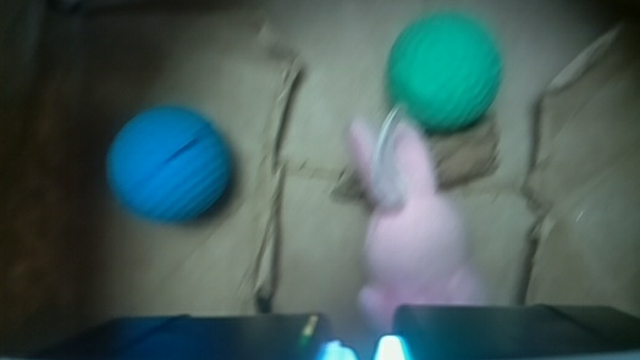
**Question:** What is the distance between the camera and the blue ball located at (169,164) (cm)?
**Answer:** 13.3 cm

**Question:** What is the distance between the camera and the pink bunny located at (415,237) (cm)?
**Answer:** 13.2 cm

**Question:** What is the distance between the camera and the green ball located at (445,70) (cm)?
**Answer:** 12.7 cm

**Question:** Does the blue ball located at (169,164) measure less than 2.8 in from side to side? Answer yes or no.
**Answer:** Yes

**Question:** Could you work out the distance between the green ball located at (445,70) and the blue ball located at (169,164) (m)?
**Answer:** 0.095 m

